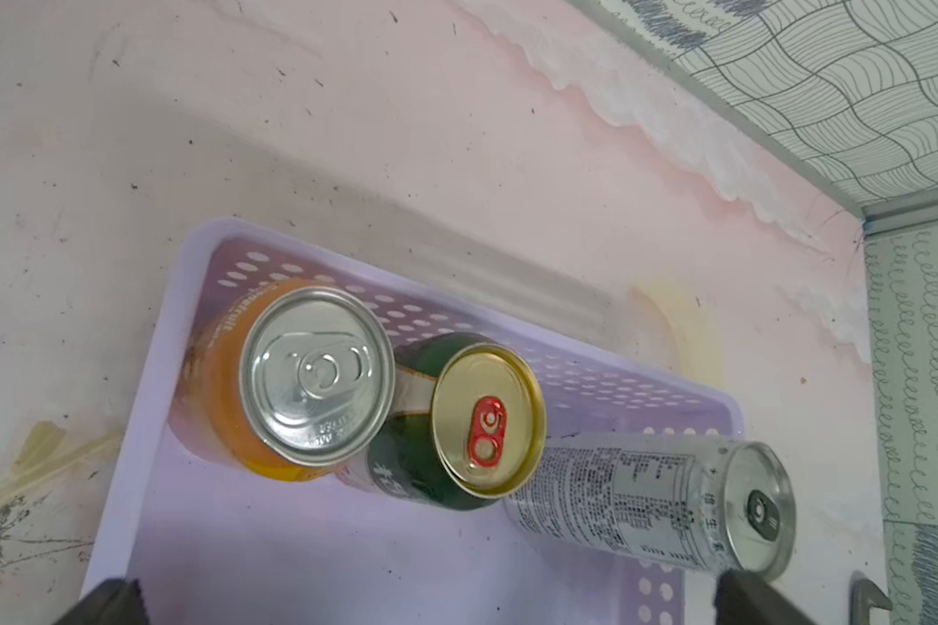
Where would the orange can seen at (283, 399) land, bottom or top, once the image is given a quarter-turn clockwise? Return JSON. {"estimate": "top"}
Someone who gets it right says the orange can seen at (283, 399) is on which side of the gripper in the camera view, right or left? Return JSON. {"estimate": "left"}
If you pan a magnifier downward starting at the photo's top edge, which of the slim can seen at (679, 498) or the orange can seen at (283, 399) does it pass over first? Return JSON. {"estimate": "the orange can"}
If a push sent the dark green can seen at (454, 450) sliding away from the slim can seen at (679, 498), which direction would it head from the camera's viewpoint, left or right? Return JSON. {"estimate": "left"}
Sweeping your eyes across this photo in one direction, from which side, left or right, should you start so that the slim can seen at (679, 498) is seen before the dark green can seen at (454, 450)? Return JSON. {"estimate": "right"}
Calling sorted(objects, key=lambda o: o.y) on pixel coordinates with y pointing down, which is first, the slim can seen at (679, 498) or the orange can seen at (283, 399)? Return JSON. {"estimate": "the orange can"}
